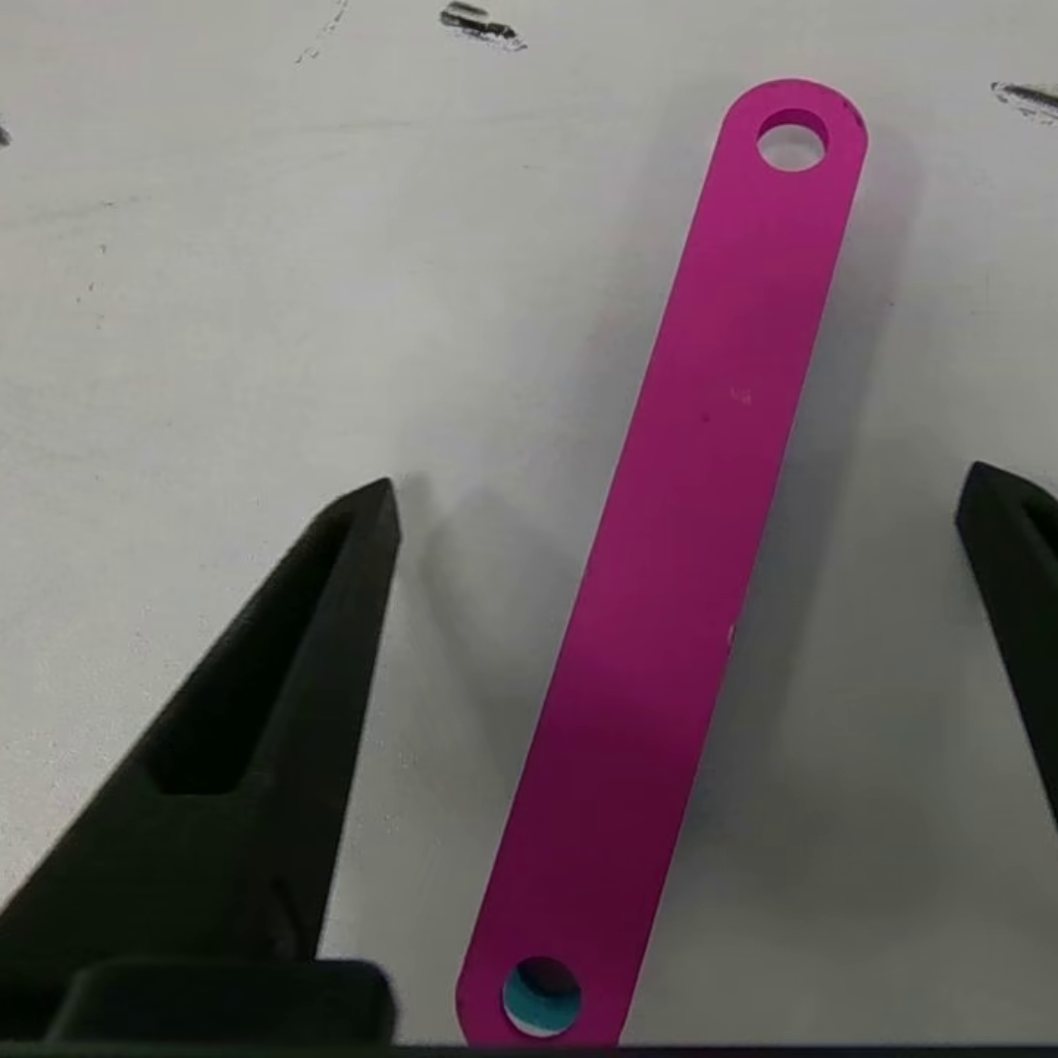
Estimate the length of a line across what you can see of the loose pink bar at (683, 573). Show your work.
Actual span ≈ 2.0 cm
Edges: (593, 548), (747, 592)
Apparent span = sqrt((747 - 593)^2 + (592 - 548)^2) = 160 px
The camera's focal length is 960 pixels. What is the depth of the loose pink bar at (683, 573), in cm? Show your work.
Depth = focal length * actual span / apparent span = 960 * 2.0 / 160 = 12.0 cm
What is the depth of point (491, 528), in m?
0.134
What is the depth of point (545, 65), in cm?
14.9
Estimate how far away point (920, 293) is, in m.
0.136
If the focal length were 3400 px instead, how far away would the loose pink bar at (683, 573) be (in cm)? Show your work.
Depth = focal length * actual span / apparent span = 3400 * 2.0 / 160 = 42.5 cm
